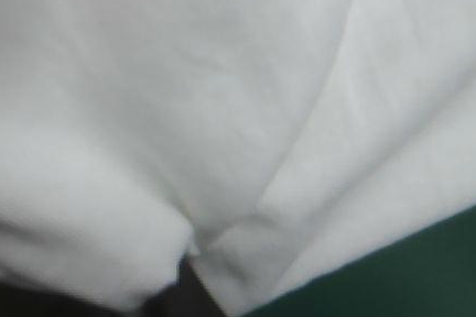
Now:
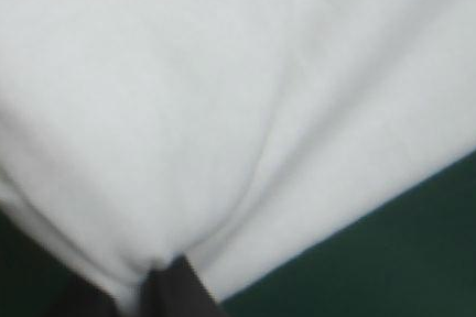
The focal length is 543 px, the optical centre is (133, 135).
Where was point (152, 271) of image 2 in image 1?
on the gripper
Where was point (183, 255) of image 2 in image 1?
on the gripper
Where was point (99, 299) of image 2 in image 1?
on the gripper
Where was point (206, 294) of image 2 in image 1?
on the gripper
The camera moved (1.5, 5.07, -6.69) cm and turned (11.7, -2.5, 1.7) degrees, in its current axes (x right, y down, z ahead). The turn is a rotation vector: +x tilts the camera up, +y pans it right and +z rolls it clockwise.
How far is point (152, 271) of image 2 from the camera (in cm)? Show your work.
Match in image 1: it moves with the camera, so can't triangulate
Depth ≈ 9.9 cm
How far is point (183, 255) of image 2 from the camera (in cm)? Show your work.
Match in image 1: it moves with the camera, so can't triangulate
Depth ≈ 10.8 cm
